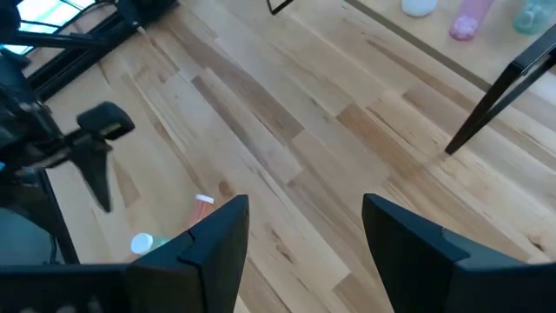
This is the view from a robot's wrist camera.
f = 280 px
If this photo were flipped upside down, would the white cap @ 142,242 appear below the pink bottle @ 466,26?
no
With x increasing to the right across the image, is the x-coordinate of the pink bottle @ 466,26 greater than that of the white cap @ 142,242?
yes
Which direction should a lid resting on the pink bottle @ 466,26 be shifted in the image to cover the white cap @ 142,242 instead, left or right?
left
